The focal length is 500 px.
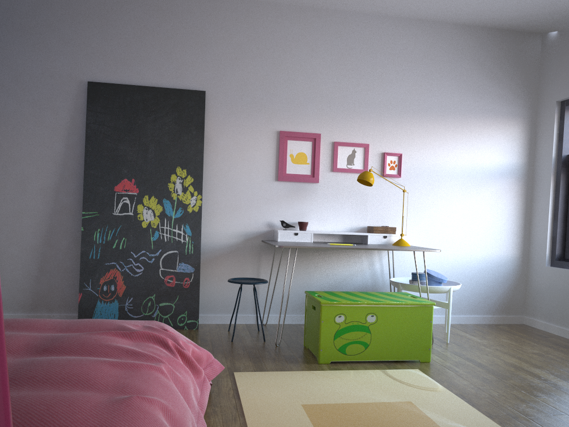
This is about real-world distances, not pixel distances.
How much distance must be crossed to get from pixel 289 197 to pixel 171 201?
3.41ft

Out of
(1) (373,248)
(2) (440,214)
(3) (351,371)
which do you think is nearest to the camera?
(3) (351,371)

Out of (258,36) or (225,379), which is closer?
(225,379)

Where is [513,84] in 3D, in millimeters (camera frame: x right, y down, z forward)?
(2197, -1233, 4902)

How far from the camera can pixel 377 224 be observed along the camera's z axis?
466cm

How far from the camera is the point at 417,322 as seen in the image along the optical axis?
339 centimetres

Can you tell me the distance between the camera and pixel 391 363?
3360 millimetres

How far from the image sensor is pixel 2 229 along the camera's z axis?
4.08 meters

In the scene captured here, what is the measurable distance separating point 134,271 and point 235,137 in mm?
1431

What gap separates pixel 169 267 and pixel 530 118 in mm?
3698

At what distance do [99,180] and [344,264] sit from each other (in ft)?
7.36

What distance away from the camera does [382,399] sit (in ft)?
8.67

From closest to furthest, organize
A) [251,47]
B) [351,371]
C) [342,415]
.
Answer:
[342,415] < [351,371] < [251,47]

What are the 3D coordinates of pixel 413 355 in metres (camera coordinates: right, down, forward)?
(0.88, 0.97, 3.38)

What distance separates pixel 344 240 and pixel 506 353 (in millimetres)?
1625

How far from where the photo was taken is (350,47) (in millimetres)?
4611

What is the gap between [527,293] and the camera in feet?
16.1

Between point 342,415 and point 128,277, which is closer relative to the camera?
point 342,415

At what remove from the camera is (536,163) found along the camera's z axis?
4.90 metres

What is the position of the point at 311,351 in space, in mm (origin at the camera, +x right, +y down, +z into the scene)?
(191, 974, 3505)

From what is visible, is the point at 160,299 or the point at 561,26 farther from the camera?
the point at 561,26

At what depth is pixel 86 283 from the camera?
158 inches

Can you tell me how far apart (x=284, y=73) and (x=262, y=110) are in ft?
1.27
